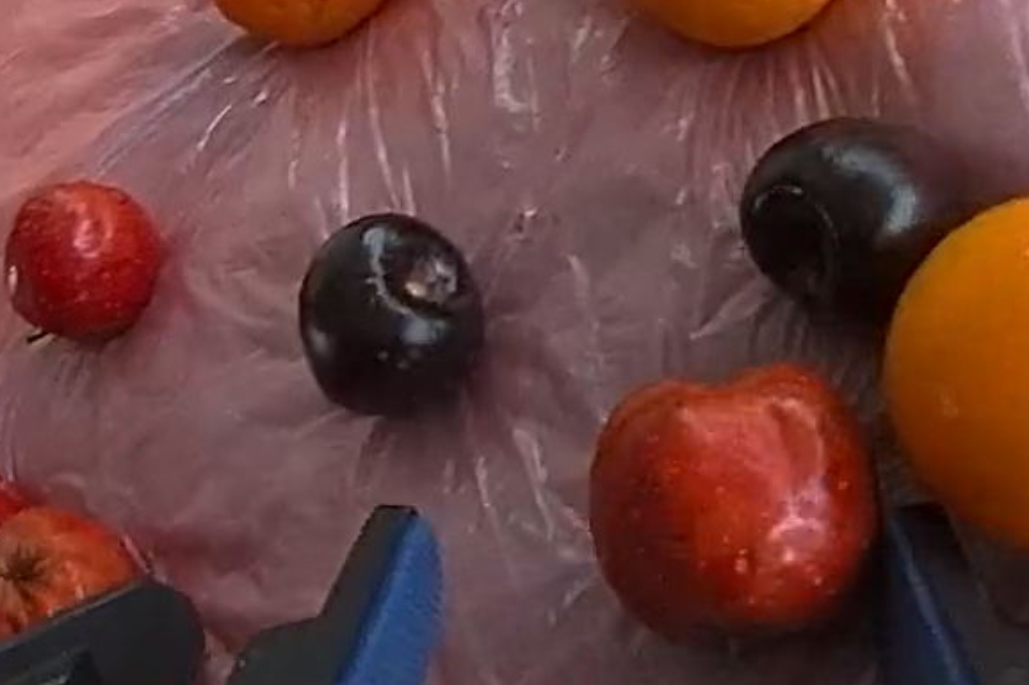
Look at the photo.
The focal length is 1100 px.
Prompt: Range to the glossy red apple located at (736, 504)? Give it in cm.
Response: Maybe 10.4 cm.

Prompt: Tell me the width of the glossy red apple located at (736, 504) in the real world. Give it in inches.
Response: The glossy red apple located at (736, 504): about 1.2 in.

